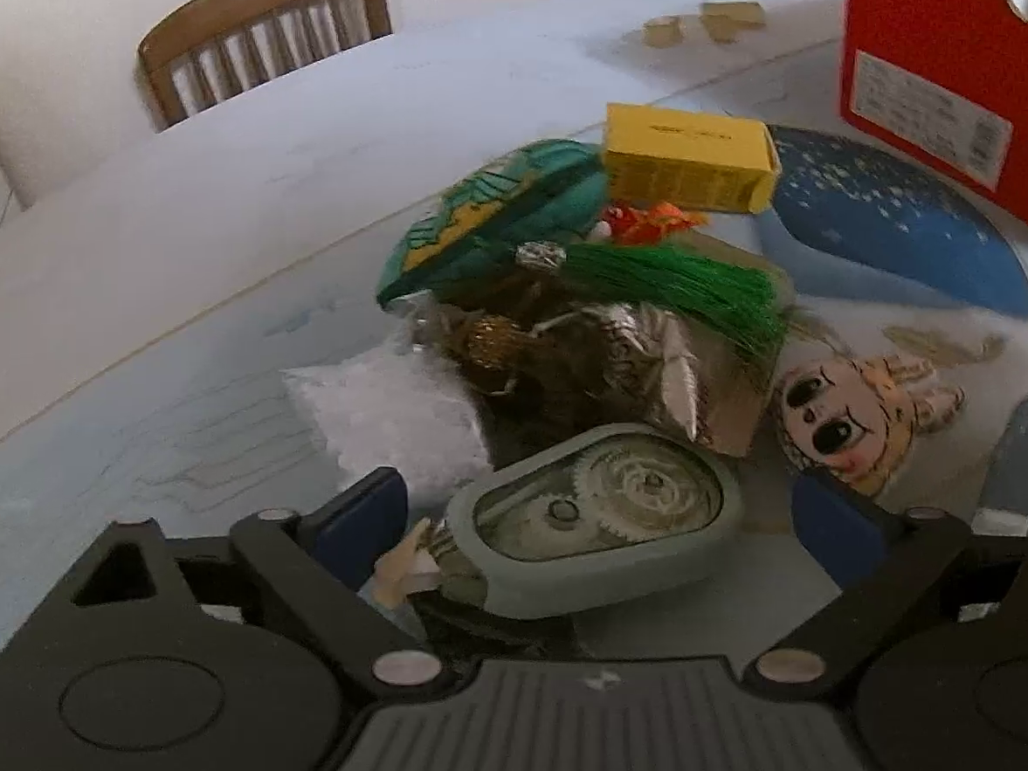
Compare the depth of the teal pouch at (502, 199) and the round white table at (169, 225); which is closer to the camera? The teal pouch
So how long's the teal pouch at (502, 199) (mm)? About 81 mm
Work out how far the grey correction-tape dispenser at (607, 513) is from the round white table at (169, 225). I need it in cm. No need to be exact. About 35 cm
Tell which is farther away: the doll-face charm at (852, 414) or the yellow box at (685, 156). The yellow box
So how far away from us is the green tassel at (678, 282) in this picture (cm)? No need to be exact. About 20 cm
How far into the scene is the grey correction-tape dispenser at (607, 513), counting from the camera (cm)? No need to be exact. About 15 cm
